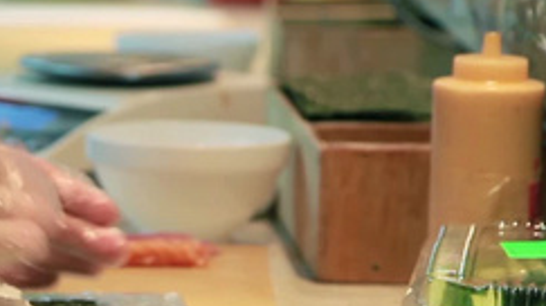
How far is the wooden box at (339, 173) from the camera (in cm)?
173.7
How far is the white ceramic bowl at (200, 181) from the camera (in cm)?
183.6
